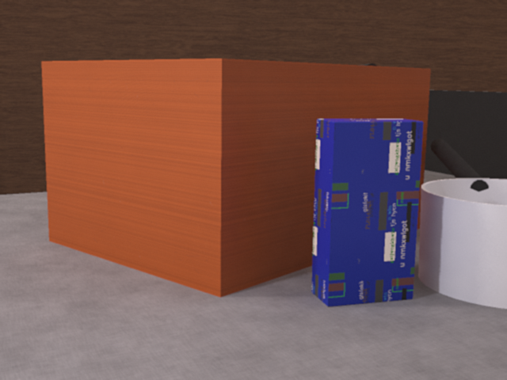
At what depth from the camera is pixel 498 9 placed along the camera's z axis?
3.950 metres

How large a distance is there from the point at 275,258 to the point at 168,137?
0.164 meters

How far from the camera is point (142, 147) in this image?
648 mm

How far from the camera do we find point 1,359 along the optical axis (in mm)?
460

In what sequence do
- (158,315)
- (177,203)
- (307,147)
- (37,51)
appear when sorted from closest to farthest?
(158,315) → (177,203) → (307,147) → (37,51)

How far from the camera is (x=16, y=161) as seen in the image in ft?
11.720

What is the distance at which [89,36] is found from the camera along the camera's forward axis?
11.583 feet

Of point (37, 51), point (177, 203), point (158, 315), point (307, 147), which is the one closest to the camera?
point (158, 315)

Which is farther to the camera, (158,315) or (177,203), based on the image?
(177,203)

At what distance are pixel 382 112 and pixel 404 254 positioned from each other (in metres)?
0.242

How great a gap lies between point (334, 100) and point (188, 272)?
0.247m

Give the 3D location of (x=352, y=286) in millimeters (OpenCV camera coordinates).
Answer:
(90, 88, 578)

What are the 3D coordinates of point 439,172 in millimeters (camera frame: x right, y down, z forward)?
(420, -39, 1438)

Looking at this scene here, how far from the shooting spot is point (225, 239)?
59.1 cm

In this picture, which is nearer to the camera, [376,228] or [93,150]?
[376,228]

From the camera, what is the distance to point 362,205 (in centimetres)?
56.7

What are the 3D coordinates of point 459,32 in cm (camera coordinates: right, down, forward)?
(127.1, -97.7, 392.8)

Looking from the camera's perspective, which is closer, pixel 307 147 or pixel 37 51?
pixel 307 147

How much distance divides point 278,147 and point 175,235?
0.441 ft

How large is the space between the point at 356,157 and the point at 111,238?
0.981ft

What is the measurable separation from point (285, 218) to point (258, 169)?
7.0 centimetres

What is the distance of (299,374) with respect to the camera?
0.443 m

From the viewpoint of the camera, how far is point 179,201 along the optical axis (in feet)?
2.031
